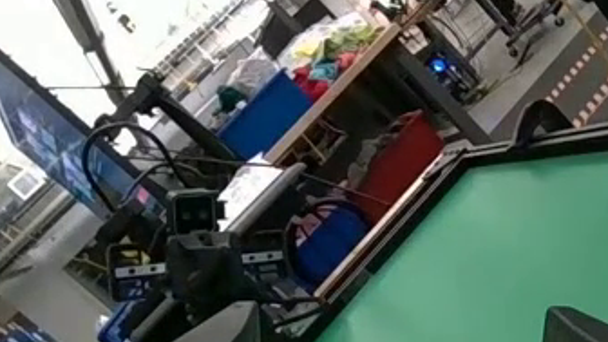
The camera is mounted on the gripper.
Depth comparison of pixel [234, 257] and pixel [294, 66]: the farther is pixel [294, 66].
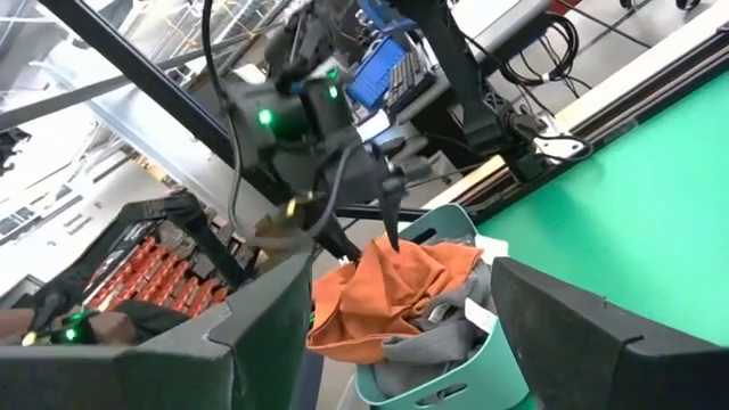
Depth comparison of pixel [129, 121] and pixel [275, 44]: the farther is pixel [129, 121].
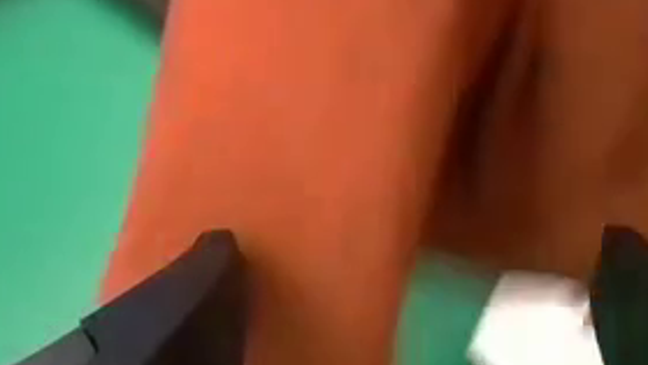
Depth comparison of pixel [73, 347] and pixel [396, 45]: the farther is pixel [396, 45].
